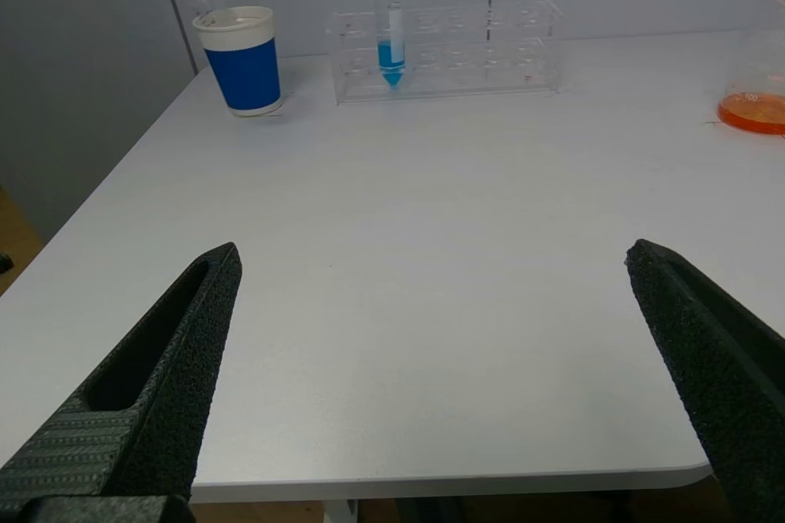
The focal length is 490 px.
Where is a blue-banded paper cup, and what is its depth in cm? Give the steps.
Pixel: (235, 29)
Edges: (210, 65), (276, 58)
Apparent size = sqrt((276 - 210)^2 + (65 - 58)^2) = 66 px
Real size ≈ 6.5 cm
Distance = focal length * real size / apparent size = 490 * 6.5 / 66 = 48.3 cm
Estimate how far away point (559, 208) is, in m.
0.355
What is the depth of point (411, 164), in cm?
41.7
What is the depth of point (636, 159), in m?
0.396
